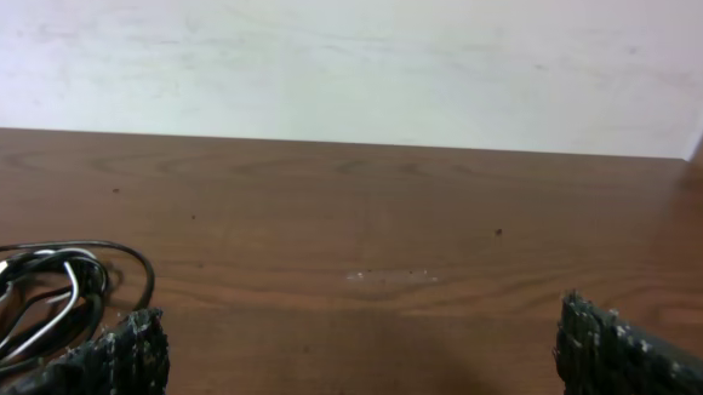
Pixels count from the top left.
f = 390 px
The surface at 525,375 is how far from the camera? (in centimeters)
27.3
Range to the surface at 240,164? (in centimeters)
53.0
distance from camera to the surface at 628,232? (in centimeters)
43.0
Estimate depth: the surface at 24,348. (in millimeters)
262
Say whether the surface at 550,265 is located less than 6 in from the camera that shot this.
No.
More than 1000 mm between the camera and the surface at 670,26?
No.
